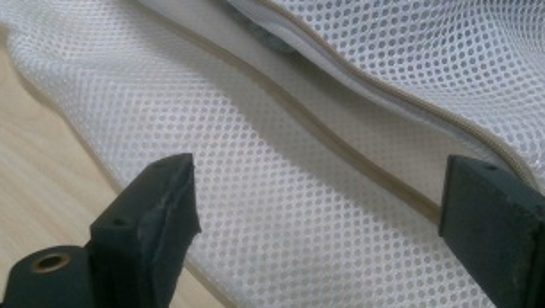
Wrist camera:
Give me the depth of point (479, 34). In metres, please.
Point (479, 34) sits about 0.151 metres away.
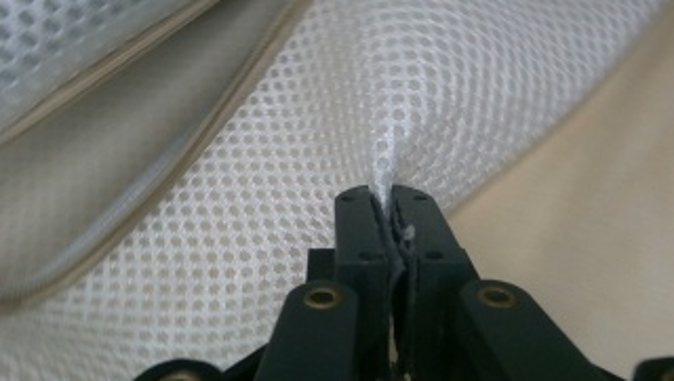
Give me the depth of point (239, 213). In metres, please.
Point (239, 213) sits about 0.129 metres away.
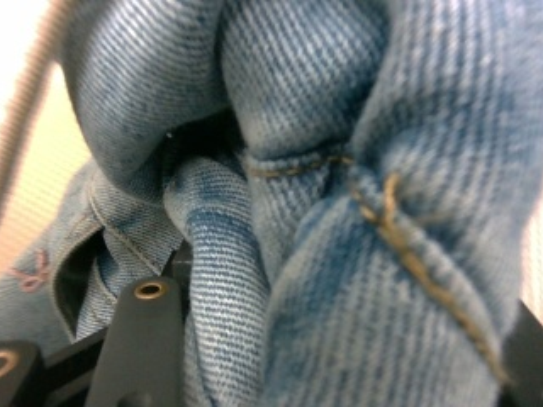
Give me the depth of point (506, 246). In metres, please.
Point (506, 246) sits about 0.057 metres away.
